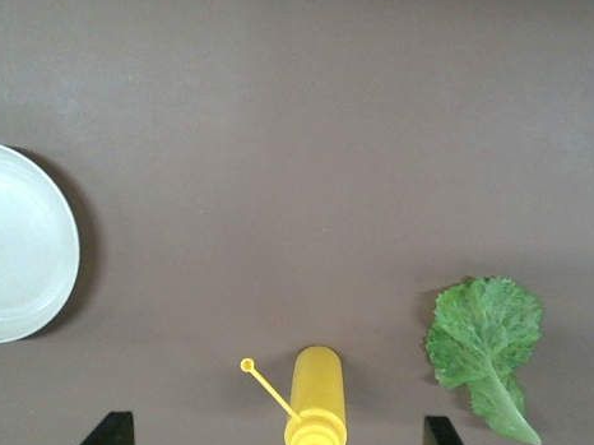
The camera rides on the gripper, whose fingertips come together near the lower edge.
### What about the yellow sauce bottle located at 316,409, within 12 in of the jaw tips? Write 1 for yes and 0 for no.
1

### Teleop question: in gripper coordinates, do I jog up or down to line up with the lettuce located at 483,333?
down

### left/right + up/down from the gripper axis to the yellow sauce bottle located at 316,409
right 0.5 in, then down 3.5 in

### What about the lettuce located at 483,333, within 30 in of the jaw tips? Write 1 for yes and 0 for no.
1

